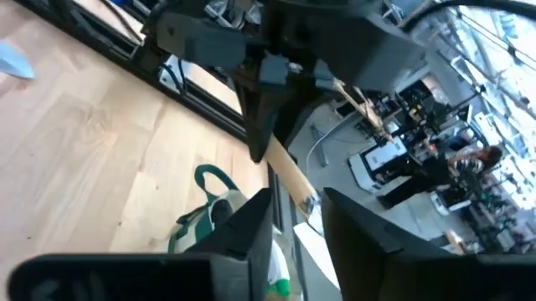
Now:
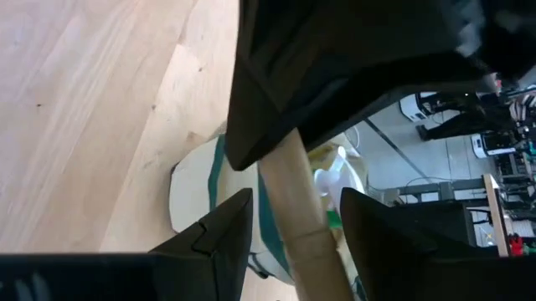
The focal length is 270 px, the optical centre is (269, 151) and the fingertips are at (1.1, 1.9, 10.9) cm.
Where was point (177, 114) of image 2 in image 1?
[140, 225]
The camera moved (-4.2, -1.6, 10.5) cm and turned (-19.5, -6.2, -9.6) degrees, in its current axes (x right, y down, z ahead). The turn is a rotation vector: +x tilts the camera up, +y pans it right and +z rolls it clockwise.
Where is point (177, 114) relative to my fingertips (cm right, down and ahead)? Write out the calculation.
Same point in image 1: (140, 225)
Lens distortion: small
With the camera's turn undone = (140, 225) rotated by (19.5, 6.2, 9.6) degrees = (174, 112)
Shift in x = 174 - 177 = -3 px, too small to triangulate
Estimated depth ≈ 30.7 cm
Right of the camera = (x - centre x) · depth / focal length = (177 - 269) · 30.7 / 270 = -10.5 cm
Down from the camera = (y - centre y) · depth / focal length = (114 - 151) · 30.7 / 270 = -4.2 cm
From the fingertips = (right, down, depth) - fingertips = (-10.5, -4.2, 30.7) - (1.1, 1.9, 10.9) = (-11.6, -6.1, 19.8) cm
Between the fingers? no
